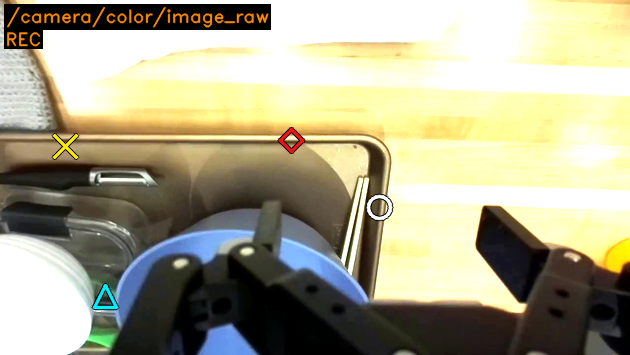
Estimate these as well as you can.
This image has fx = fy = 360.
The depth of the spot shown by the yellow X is 35.8 cm.
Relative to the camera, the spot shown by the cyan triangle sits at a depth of 39.2 cm.
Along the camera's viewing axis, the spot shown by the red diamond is 34.3 cm out.
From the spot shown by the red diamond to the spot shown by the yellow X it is 22.5 cm.
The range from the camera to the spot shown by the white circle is 39.2 cm.
